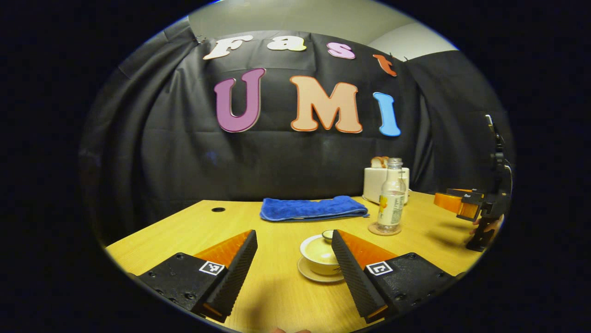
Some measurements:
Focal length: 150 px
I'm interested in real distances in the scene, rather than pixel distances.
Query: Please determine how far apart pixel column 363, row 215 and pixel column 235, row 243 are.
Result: 40.7cm
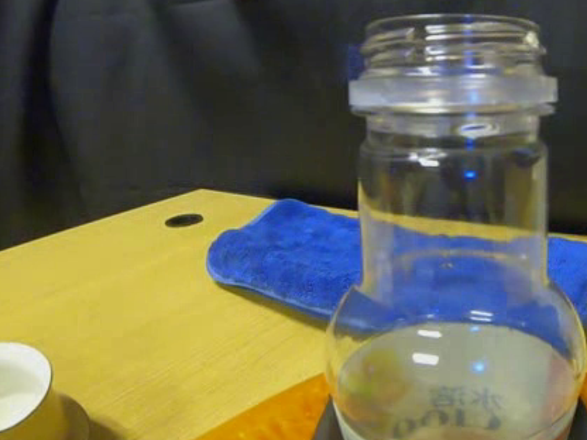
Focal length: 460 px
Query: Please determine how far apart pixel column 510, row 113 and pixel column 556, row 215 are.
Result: 44.3cm
